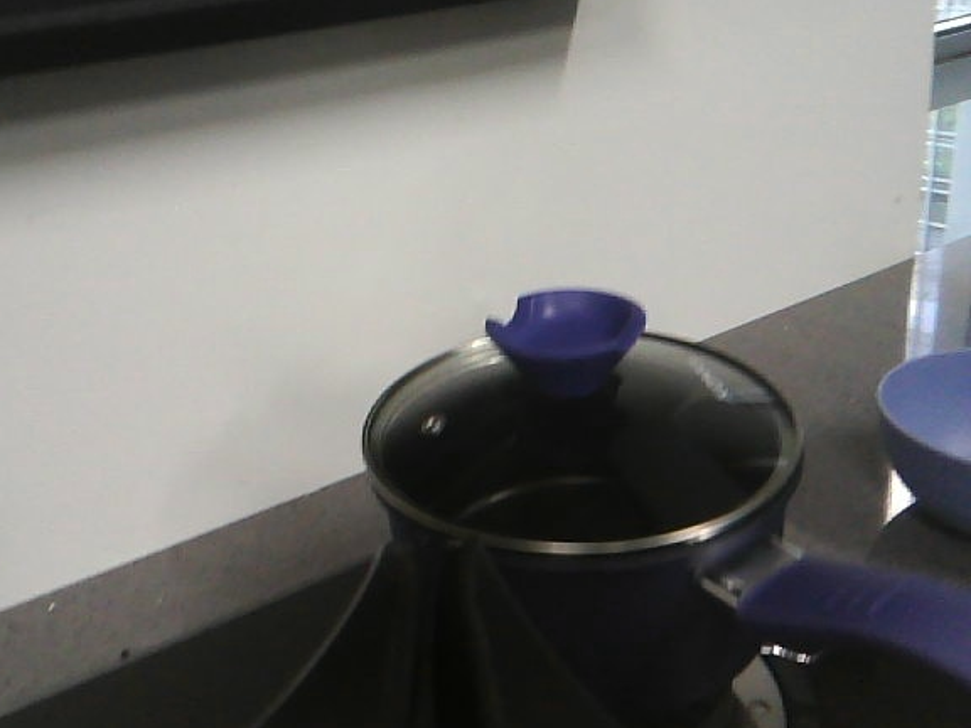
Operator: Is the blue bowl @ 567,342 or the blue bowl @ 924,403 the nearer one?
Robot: That's the blue bowl @ 567,342.
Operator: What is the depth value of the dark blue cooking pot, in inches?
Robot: That's 13.4 in.
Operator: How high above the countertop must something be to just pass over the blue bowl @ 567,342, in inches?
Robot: Its top is 7.5 in up.
